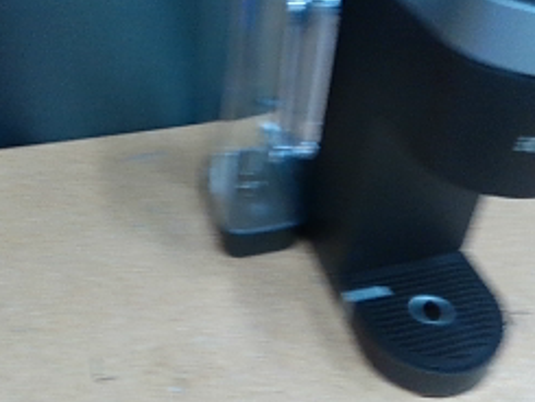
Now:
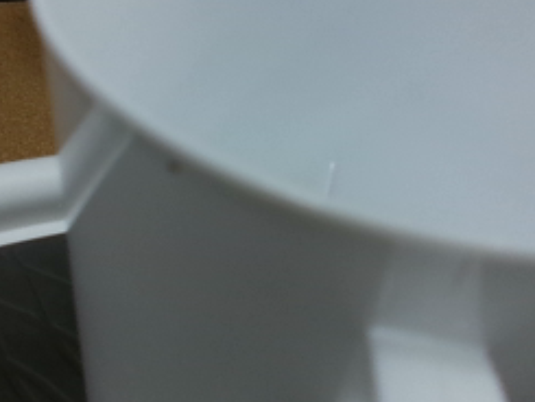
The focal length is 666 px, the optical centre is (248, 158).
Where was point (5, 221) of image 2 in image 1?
out of view
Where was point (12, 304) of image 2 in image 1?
out of view
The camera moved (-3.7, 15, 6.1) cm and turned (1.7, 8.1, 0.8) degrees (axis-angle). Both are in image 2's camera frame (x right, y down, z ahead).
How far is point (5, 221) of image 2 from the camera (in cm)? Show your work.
Match in image 1: out of view, so can't triangulate
Depth by eye: about 14.0 cm
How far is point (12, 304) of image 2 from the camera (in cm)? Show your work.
Match in image 1: out of view, so can't triangulate
Depth by eye: about 12.9 cm
